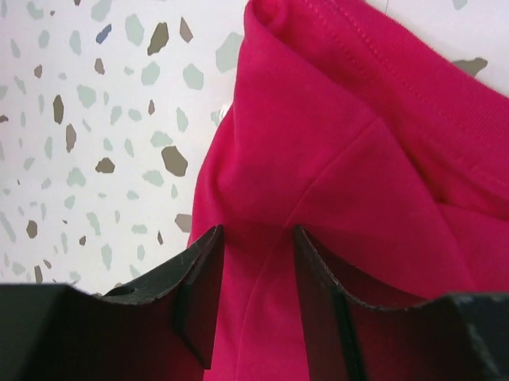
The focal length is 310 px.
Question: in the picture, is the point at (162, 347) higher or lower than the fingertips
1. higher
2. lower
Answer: 2

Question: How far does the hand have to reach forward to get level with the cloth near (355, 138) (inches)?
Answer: 0.7 in

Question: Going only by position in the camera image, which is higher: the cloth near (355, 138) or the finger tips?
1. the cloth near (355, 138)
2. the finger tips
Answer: 1

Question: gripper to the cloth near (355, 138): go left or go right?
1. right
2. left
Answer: 1

